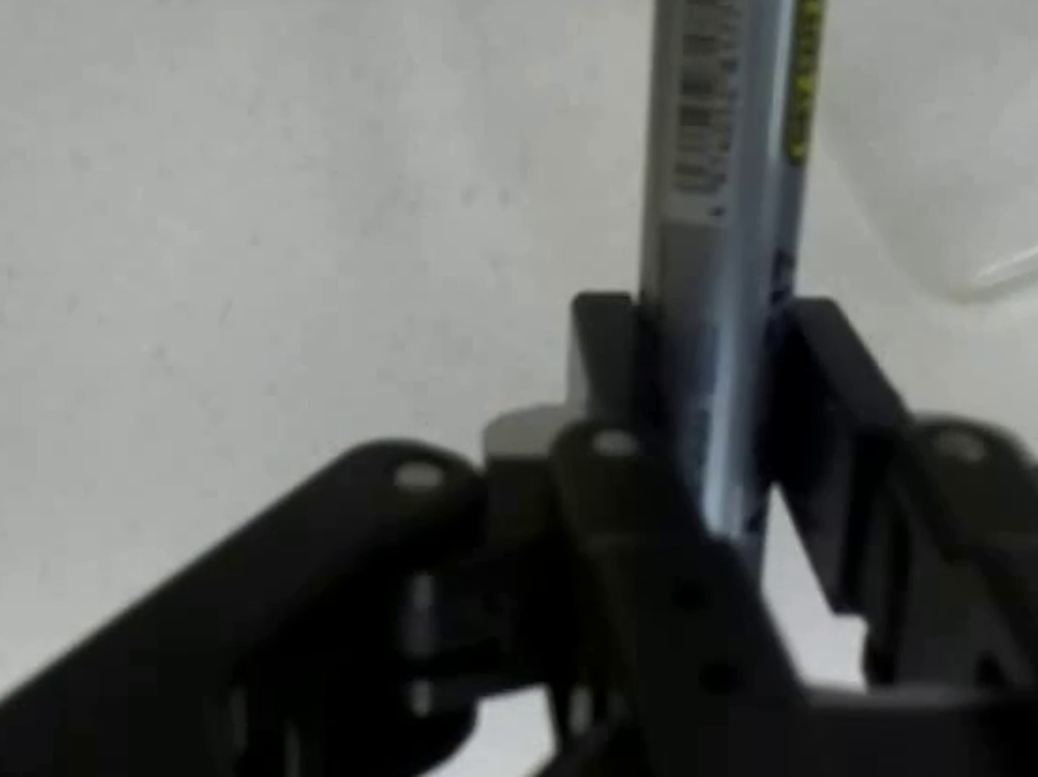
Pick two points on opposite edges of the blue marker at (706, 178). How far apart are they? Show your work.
True size ~ 1.7 cm
Endpoints: (647, 173), (802, 187)
Size in the image = sqrt((802 - 647)**2 + (187 - 173)**2) = 156 px
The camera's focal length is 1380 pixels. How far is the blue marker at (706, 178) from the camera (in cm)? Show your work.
Distance = focal length * true size / size in the image = 1380 * 1.7 / 156 = 15.0 cm
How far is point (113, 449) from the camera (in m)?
0.384
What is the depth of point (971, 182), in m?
0.290
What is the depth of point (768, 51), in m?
0.145
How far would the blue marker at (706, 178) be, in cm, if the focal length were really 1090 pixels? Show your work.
Distance = focal length * true size / size in the image = 1090 * 1.7 / 156 = 11.9 cm
